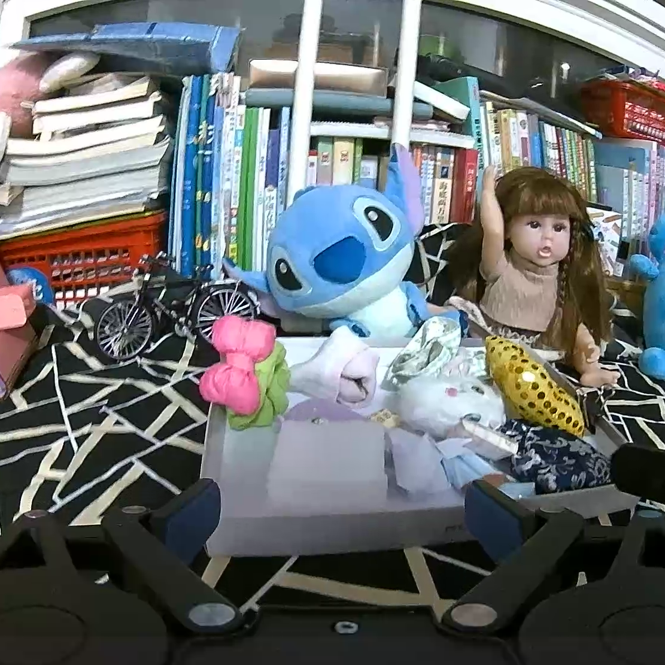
Nearer to camera: the model bicycle @ (190, 303), or the white fluffy plush @ (433, 403)?
The white fluffy plush is in front.
What distance is the blue alien plush @ (340, 252) from the camera at, in metres? No need to be exact.
I'd say 0.38 m.
Find the real distance, not the image one, between the shallow white cardboard box @ (236, 458) and the model bicycle @ (190, 303). Report lengths in metres. No need to be exact.
Roughly 0.22 m.
